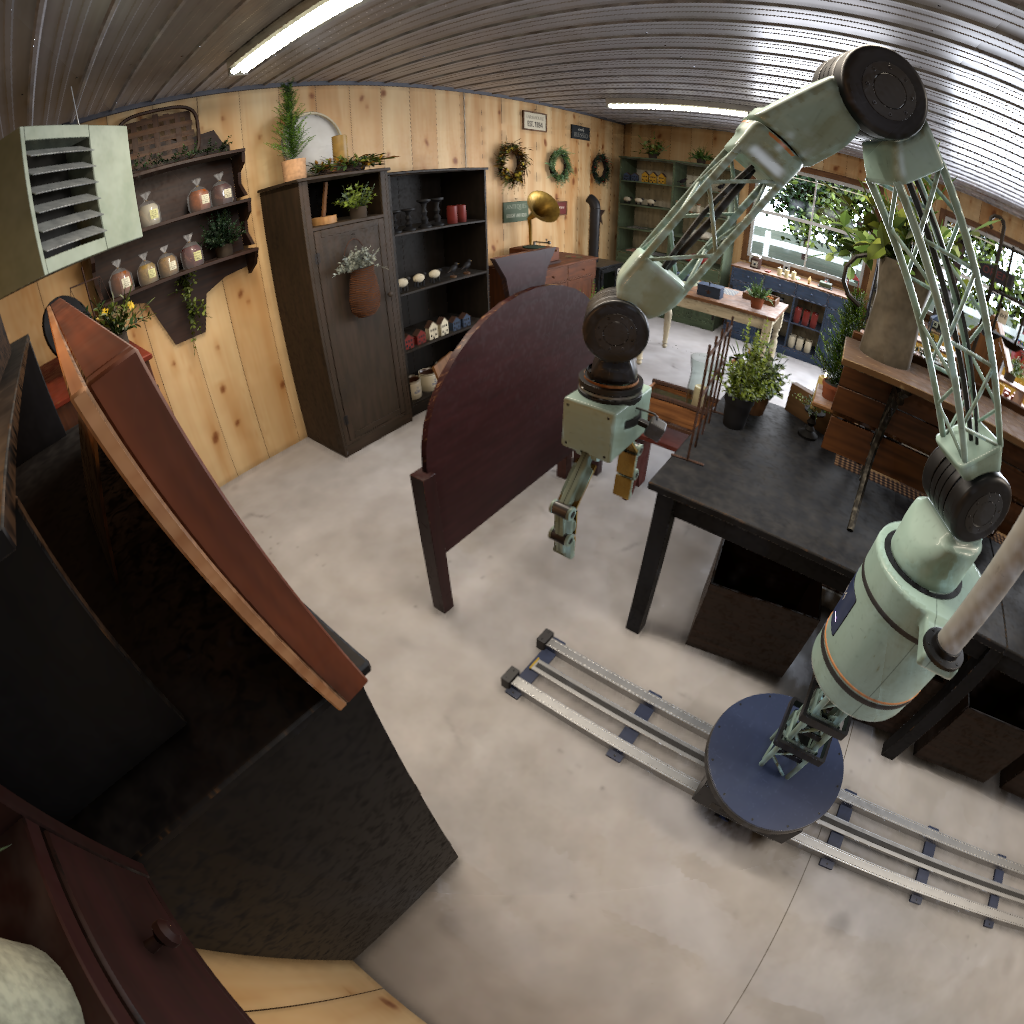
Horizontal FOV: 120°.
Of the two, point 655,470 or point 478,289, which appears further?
point 478,289

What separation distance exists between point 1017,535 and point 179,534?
900 millimetres

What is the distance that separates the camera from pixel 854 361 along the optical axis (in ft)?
3.304

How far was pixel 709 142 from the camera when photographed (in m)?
4.159

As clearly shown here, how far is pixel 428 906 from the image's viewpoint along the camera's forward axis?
3.693 ft

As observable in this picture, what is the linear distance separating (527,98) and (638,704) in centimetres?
472.2

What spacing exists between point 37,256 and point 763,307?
4.427 metres

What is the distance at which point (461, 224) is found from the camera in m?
2.987

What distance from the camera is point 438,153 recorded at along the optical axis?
300.7 cm

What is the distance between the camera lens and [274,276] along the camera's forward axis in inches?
98.47

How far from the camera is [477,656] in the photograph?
1.882 m

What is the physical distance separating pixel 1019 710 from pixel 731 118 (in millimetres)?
4919

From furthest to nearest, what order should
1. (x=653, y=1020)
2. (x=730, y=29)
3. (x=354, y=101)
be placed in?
(x=354, y=101) → (x=730, y=29) → (x=653, y=1020)

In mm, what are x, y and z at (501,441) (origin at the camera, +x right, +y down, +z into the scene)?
(-42, -280, 1927)

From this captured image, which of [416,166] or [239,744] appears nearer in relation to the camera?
[239,744]

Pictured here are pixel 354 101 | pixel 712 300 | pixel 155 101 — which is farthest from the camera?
pixel 712 300

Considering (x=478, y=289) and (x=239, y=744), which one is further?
(x=478, y=289)

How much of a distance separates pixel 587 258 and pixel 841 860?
16.164 feet

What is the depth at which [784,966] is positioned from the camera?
2.816ft

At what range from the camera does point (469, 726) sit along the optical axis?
1.640 m

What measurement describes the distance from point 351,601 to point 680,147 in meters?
5.901

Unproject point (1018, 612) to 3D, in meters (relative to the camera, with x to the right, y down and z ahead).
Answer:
(1.658, 0.329, 0.951)

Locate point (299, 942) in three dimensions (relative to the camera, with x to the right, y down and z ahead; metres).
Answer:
(-0.440, 0.891, 0.661)
